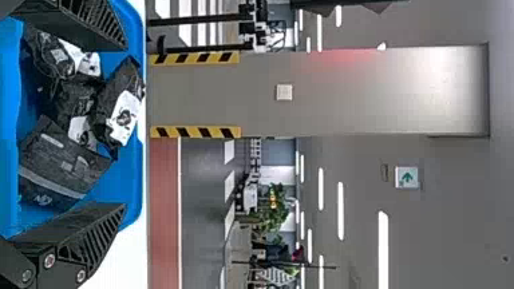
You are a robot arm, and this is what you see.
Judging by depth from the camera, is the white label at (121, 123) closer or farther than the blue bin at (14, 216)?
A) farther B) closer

A) farther

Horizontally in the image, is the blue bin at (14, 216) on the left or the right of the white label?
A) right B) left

B) left

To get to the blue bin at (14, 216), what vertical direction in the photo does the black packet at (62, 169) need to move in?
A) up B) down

B) down

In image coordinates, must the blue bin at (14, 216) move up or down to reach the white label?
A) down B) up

B) up

